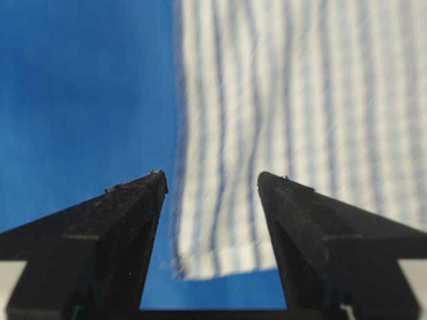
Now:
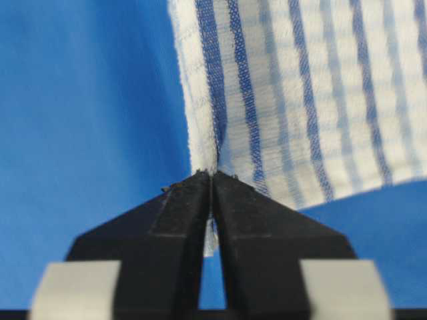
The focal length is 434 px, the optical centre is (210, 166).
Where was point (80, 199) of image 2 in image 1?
hidden
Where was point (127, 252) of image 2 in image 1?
on the gripper
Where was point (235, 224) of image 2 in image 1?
on the gripper
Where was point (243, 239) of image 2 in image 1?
on the gripper
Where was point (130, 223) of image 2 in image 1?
on the gripper
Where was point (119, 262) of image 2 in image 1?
on the gripper
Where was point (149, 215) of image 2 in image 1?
on the gripper
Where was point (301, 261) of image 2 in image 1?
on the gripper
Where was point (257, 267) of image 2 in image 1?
on the gripper
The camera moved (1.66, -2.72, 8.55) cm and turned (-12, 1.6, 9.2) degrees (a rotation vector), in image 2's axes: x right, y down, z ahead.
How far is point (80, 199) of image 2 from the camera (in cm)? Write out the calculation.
In image 1: hidden, so can't triangulate
Depth by eye: about 21.2 cm
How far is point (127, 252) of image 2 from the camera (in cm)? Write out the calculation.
In image 1: it moves with the camera, so can't triangulate
Depth by eye: about 8.2 cm
